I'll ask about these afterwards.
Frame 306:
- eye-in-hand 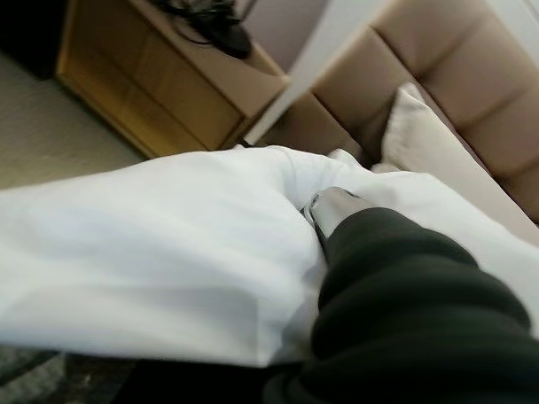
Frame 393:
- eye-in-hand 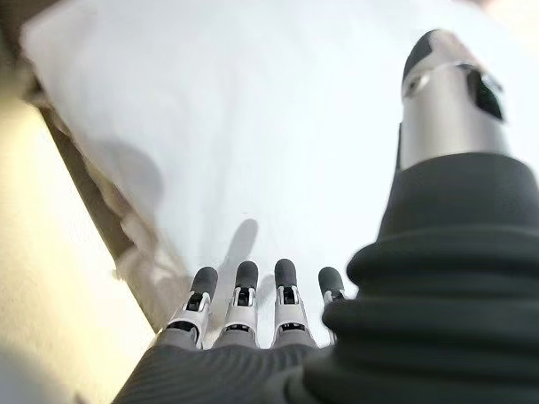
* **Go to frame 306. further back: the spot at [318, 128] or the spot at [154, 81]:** the spot at [318, 128]
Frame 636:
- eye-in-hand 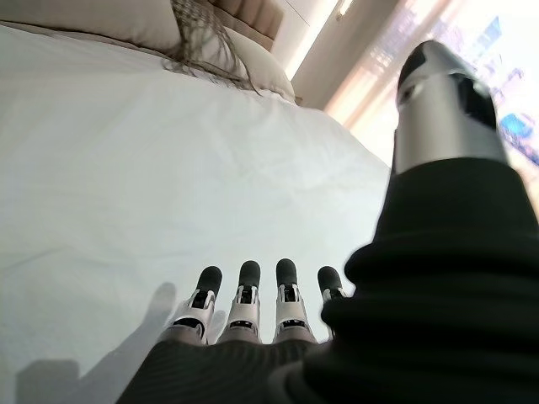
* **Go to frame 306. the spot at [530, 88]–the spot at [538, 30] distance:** 166 mm
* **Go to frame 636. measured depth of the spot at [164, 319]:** 229 mm
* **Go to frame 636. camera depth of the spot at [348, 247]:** 387 mm
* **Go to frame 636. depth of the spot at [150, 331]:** 219 mm
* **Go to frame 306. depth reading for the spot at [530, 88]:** 613 mm
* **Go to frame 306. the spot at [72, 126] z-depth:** 671 mm
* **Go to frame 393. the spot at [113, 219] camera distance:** 372 mm
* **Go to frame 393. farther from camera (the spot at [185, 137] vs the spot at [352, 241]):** the spot at [185, 137]
